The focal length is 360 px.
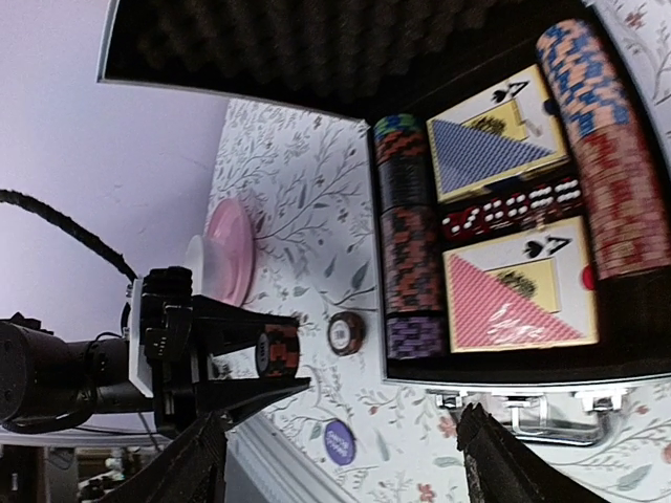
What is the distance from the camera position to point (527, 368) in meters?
0.16

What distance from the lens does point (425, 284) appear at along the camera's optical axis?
218 millimetres

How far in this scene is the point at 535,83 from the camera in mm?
173

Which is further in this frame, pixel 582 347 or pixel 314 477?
pixel 314 477

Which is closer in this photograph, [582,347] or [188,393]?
[582,347]

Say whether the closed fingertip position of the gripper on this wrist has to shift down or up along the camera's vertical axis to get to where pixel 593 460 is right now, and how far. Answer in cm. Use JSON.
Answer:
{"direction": "down", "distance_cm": 6.7}

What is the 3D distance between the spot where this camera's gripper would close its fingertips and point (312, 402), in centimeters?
28.6

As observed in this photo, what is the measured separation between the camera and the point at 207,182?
2.564ft

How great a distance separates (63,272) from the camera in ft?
1.95

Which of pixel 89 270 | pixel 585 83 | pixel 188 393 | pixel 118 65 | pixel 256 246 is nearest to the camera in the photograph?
pixel 585 83

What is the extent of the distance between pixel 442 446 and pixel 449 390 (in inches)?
2.45

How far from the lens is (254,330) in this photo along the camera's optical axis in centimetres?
24.9

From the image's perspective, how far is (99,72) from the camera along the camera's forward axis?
149 mm

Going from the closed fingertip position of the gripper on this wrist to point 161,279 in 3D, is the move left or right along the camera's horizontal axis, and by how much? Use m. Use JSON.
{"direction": "left", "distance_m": 0.086}

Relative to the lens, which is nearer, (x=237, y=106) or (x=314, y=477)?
(x=314, y=477)

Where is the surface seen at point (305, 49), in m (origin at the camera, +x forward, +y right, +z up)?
(0.200, -0.020, 0.125)

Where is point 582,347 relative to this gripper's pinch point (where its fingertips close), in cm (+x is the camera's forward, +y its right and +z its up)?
(5.0, 11.9, 0.4)

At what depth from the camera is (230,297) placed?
1.703 feet

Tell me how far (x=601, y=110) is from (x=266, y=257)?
0.41 meters

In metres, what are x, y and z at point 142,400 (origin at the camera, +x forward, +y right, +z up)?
(0.202, -0.132, -0.103)

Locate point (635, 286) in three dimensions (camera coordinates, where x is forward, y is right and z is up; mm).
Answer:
(128, 142, -18)

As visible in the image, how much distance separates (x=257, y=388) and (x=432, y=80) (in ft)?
0.77

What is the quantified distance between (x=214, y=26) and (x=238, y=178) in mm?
446

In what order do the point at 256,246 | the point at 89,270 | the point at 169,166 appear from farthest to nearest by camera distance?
the point at 169,166
the point at 89,270
the point at 256,246

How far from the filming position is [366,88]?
255 millimetres

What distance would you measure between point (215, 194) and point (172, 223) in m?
0.14

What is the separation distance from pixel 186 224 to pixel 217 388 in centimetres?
63.6
